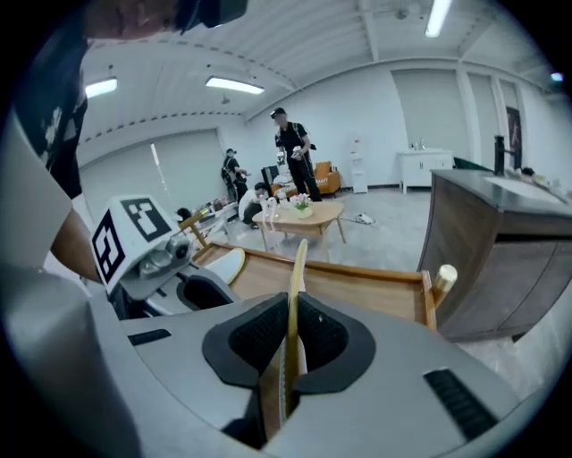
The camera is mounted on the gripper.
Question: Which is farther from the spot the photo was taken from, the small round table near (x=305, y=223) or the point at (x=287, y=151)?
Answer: the point at (x=287, y=151)

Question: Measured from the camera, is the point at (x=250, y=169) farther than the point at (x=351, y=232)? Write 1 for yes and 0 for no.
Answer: 1

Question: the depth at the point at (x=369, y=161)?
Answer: 2.51 meters

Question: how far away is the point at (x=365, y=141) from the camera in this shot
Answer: 2.34 meters

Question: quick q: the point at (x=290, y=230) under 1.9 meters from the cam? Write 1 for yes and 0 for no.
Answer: 1

